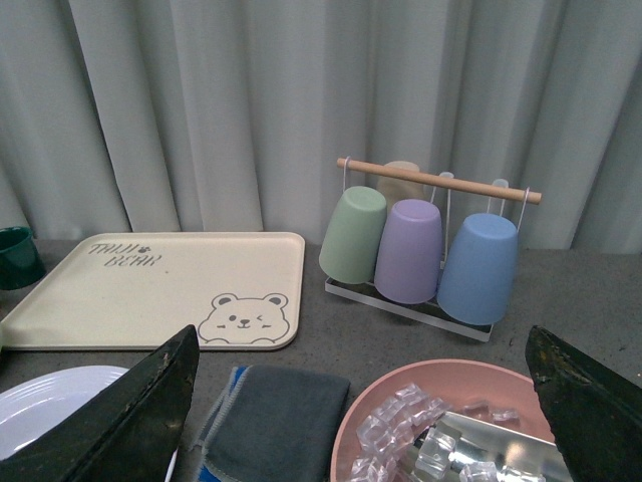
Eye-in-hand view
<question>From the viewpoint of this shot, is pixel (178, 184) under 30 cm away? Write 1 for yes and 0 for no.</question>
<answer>0</answer>
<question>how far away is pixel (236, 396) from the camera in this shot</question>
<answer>40.5 cm</answer>
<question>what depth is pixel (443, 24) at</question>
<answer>51.8 cm</answer>
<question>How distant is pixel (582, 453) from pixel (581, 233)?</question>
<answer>72.9 cm</answer>
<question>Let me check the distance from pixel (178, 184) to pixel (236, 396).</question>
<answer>40.0 cm</answer>
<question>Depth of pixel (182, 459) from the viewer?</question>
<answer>36.2 cm</answer>
